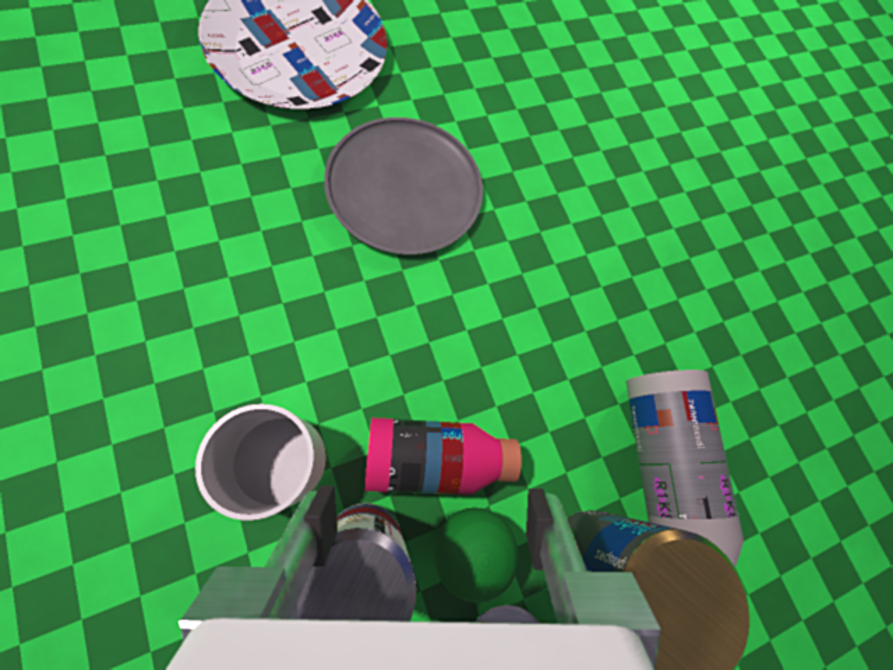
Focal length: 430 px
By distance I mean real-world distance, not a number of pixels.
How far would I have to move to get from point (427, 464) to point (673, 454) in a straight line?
17.5 cm
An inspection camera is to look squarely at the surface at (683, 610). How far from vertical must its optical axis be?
0°
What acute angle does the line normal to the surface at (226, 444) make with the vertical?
90°
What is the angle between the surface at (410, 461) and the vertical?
80°
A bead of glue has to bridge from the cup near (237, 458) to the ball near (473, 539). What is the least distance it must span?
9.0 cm
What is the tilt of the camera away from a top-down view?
18°
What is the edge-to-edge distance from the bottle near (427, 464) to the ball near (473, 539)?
0.8 cm
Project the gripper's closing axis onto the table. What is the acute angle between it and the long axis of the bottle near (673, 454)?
87°
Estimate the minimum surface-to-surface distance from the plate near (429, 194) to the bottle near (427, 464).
13.9 cm
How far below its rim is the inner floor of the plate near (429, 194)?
0.8 cm
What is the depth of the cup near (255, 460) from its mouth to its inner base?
5.9 cm
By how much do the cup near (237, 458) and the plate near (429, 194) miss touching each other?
14.9 cm
